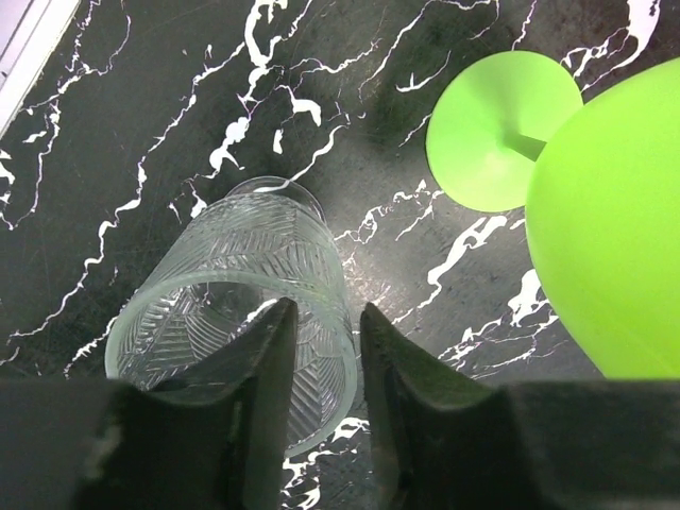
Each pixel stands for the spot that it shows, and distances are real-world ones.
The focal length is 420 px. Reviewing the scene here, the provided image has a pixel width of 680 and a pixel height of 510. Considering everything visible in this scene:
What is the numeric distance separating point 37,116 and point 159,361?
13.9cm

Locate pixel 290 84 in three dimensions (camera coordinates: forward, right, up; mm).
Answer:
(186, -19, 78)

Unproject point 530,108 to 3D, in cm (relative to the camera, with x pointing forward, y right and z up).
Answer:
(19.0, 9.1, 6.8)

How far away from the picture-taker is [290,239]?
0.126 m

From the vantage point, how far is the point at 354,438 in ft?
0.917

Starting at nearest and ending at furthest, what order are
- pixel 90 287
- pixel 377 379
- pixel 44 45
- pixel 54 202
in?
1. pixel 377 379
2. pixel 44 45
3. pixel 54 202
4. pixel 90 287

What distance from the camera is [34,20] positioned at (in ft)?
0.568

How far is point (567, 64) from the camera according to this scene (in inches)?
7.32

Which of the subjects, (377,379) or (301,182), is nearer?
(377,379)

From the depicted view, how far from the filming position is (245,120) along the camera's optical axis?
19.2cm

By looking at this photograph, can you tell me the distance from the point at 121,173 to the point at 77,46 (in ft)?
0.184

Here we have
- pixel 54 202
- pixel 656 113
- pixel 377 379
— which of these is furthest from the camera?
pixel 54 202

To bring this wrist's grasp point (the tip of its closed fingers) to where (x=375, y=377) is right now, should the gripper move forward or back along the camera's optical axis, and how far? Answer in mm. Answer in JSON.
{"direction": "back", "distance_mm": 40}

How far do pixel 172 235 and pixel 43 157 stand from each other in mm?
69

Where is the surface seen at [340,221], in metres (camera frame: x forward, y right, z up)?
(0.214, 0.004, 0.019)

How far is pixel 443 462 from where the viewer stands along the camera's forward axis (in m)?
0.052

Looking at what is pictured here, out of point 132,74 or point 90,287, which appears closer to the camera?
point 132,74

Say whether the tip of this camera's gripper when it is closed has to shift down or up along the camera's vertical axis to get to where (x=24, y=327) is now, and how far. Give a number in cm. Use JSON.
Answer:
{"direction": "down", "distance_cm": 2.1}

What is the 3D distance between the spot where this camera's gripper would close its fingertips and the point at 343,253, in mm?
76

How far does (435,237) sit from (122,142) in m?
0.161

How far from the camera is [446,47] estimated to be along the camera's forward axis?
181 millimetres

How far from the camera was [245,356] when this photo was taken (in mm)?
95

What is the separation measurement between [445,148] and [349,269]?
0.259 ft

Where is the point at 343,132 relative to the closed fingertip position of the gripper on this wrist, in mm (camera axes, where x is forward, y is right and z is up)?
(46, 7, 78)

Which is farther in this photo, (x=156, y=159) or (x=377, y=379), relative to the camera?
(x=156, y=159)

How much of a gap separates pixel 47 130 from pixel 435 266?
7.95 inches

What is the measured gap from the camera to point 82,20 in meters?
0.173
